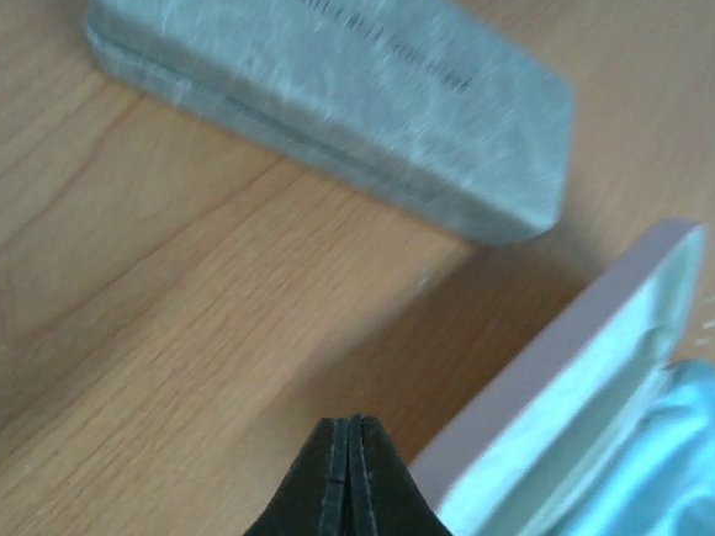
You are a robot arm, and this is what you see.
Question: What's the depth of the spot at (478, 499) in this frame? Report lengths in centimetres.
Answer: Approx. 16.4 centimetres.

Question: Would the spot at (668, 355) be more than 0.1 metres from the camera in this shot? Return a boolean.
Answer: True

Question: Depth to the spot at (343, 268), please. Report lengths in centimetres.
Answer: Approx. 17.1 centimetres.

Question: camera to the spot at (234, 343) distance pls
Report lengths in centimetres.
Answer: Approx. 15.1 centimetres.

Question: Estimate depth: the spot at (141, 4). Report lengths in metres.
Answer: Approx. 0.121 metres.

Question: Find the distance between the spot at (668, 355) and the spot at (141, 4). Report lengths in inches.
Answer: Approx. 10.3 inches.

